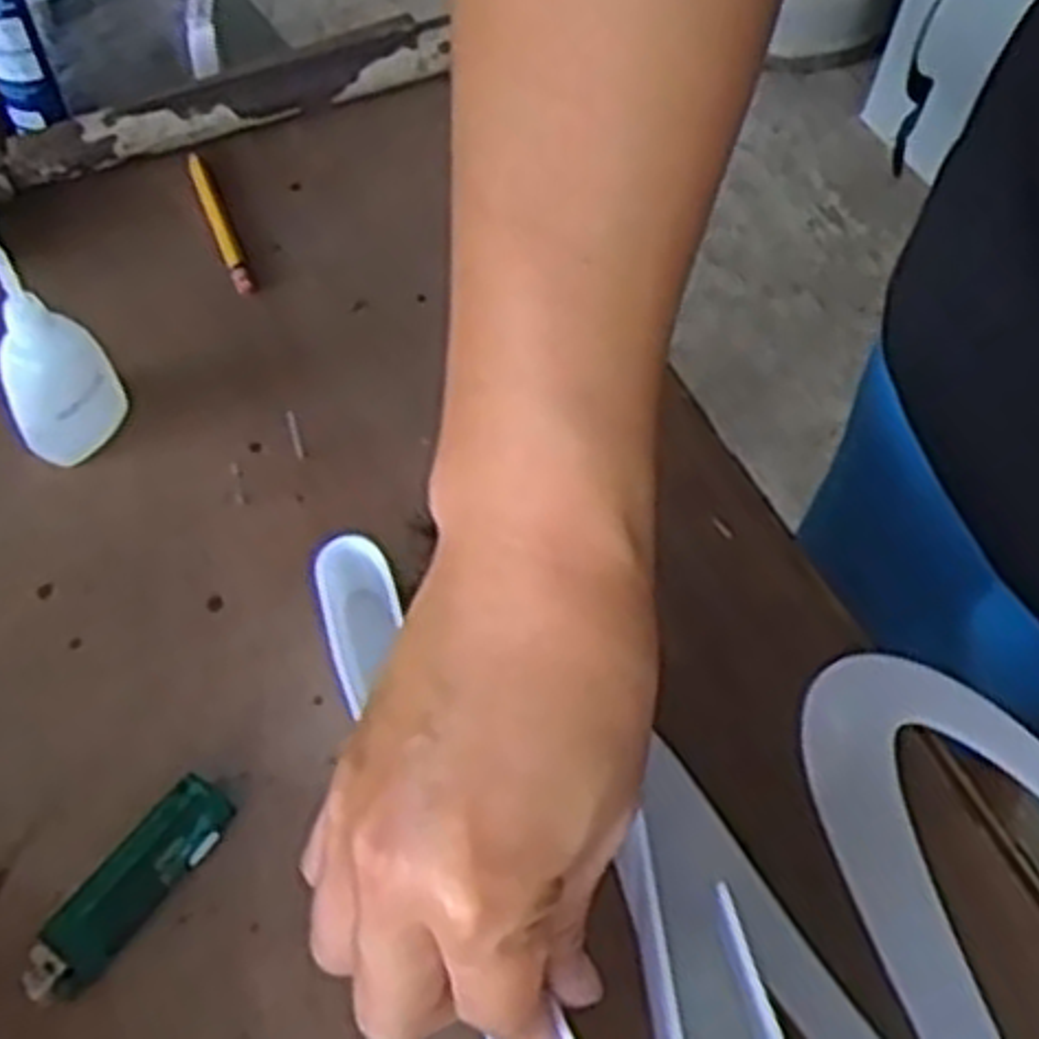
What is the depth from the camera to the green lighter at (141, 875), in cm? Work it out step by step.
Opposite edges: (220, 787), (29, 997)
Real size across the view: about 9.3 cm
Size in pixels = sqrt((220 - 29)^2 + (997 - 787)^2) = 284 px
Focal length: about 1400 px
Depth = focal length * real size / size in pixels = 1400 * 9.3 / 284 = 45.8 cm
